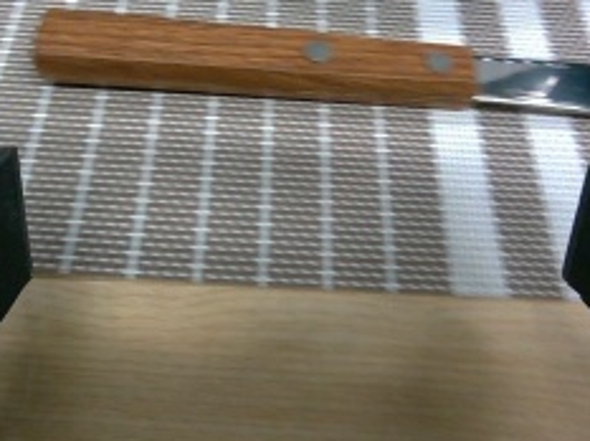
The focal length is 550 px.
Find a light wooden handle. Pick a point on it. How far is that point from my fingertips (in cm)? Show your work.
Where the fingertips would meet: at (292, 189), depth ≈ 11.4 cm
Light wooden handle: at (102, 49), depth ≈ 11.8 cm
Ahead = object depth - fingertip depth = 11.8 - 11.4 = 0.4 cm
Right of the fingertips ≈ -4.0 cm
Down from the fingertips ≈ -2.9 cm
Straight-line distance = √(ahead² + right² + down²) = √(0.4² + (-4.0)² + (-2.9)²) = 5.0 cm
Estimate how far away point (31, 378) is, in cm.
9.7
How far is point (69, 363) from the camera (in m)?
0.099
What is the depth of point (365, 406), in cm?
9.7
